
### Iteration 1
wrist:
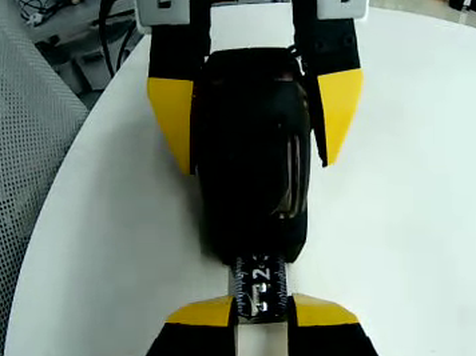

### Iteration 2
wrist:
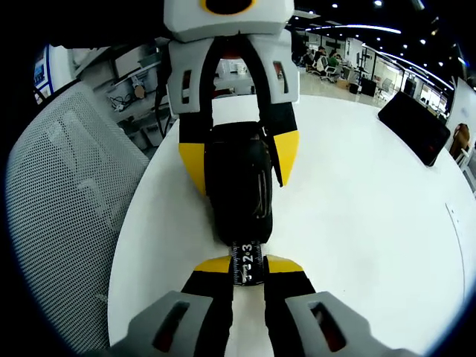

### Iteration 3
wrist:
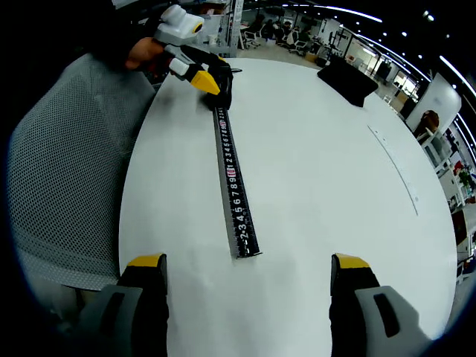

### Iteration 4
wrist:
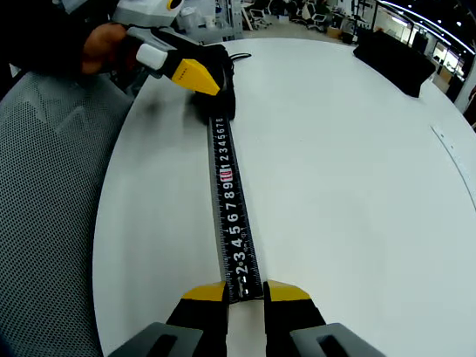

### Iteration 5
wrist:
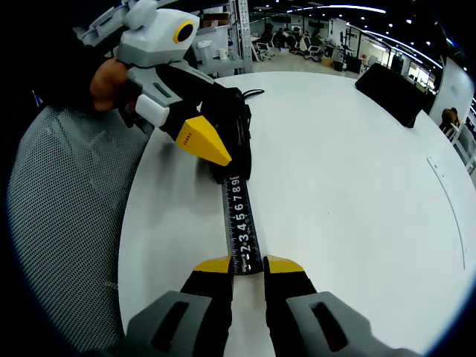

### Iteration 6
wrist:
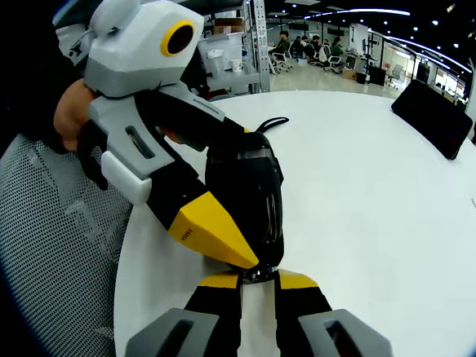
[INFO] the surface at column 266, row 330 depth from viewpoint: 8.9 cm.
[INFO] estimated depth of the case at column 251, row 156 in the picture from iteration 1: 10.0 cm.
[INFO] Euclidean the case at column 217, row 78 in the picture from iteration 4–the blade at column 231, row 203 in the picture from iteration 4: 13.2 cm.
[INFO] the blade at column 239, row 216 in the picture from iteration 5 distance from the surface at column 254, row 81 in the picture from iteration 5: 38.6 cm.
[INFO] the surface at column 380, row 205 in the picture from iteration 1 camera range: 15.5 cm.
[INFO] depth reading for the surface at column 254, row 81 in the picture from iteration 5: 36.6 cm.
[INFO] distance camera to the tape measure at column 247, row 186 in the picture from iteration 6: 9.2 cm.
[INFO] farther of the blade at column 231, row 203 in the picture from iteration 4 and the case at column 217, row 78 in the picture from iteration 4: The case.
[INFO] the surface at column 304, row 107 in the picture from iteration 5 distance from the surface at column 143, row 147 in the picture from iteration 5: 31.5 cm.
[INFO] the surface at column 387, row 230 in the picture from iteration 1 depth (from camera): 14.5 cm.
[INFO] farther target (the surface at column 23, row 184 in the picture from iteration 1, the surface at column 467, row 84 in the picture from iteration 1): The surface at column 467, row 84 in the picture from iteration 1.
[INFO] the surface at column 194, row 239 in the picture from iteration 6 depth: 7.7 cm.
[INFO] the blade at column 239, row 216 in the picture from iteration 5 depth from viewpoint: 13.4 cm.
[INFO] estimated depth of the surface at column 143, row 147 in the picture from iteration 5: 24.7 cm.
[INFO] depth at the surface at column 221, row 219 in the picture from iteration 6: 8.1 cm.
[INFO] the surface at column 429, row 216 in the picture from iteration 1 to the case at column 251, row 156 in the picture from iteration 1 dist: 12.6 cm.
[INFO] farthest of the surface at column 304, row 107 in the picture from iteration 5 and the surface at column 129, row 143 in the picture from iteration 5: The surface at column 304, row 107 in the picture from iteration 5.
